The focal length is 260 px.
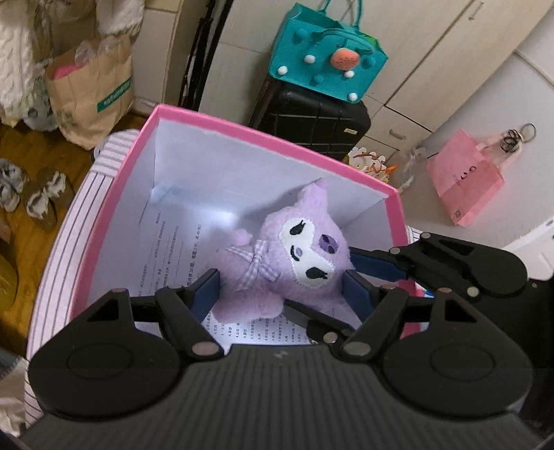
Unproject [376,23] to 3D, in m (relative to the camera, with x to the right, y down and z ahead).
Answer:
(0.321, -0.626, 0.635)

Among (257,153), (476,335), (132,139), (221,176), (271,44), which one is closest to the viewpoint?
(476,335)

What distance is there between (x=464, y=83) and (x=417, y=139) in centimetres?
39.6

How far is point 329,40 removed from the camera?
54.4 cm

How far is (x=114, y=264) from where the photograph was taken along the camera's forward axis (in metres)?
0.140

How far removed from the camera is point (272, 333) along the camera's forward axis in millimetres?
217

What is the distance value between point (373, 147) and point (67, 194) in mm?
1358

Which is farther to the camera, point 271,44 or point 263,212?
point 271,44

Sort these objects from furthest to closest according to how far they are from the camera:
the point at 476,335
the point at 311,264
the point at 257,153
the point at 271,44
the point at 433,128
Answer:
the point at 433,128 → the point at 271,44 → the point at 257,153 → the point at 311,264 → the point at 476,335

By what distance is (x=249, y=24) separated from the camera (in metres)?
0.650

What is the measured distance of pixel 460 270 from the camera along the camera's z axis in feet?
0.428

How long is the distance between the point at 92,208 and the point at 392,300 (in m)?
0.248

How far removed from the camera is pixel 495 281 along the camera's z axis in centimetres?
10.7

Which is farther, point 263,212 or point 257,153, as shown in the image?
point 263,212

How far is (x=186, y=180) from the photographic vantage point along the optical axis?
218 mm

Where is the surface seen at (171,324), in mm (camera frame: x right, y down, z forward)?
(-33, 34, 70)

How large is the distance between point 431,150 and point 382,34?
2.094 feet

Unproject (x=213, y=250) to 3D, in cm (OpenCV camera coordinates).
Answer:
(-6.0, 3.4, 23.2)

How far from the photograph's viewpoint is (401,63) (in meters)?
0.765

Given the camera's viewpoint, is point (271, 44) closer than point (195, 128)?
No

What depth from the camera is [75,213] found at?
0.188 meters

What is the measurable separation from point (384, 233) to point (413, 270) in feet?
0.215

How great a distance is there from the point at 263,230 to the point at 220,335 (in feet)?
0.343
